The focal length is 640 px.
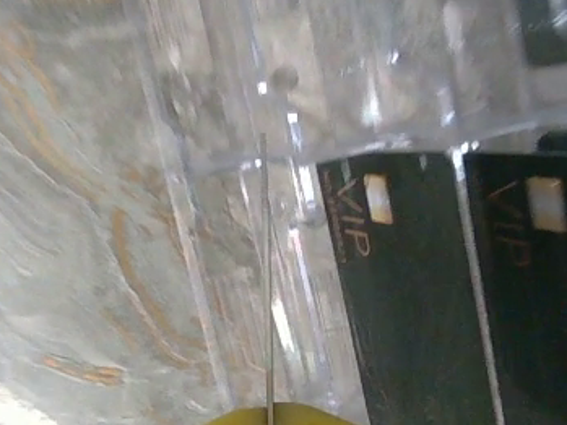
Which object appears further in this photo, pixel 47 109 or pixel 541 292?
pixel 47 109

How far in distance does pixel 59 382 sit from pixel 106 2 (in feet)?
0.37

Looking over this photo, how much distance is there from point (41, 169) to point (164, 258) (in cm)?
4.4

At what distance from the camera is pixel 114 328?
189 mm

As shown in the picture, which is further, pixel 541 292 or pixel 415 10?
pixel 415 10

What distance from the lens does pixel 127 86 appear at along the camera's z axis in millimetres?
179

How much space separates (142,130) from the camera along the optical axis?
0.18m

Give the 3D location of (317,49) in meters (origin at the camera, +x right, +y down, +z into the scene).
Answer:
(0.010, -0.048, 0.186)

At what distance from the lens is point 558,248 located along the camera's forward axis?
0.13m

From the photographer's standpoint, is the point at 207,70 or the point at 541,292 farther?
the point at 207,70

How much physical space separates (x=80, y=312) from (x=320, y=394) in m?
0.08

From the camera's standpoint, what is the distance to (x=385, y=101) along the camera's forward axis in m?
0.19

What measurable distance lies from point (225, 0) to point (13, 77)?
0.207 ft

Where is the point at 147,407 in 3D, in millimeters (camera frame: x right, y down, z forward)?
(-42, 60, 195)

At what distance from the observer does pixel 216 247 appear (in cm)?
19.1

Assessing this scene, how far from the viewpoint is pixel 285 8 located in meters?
0.18

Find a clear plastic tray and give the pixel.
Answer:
[392,4]

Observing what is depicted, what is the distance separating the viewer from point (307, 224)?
19.4 cm
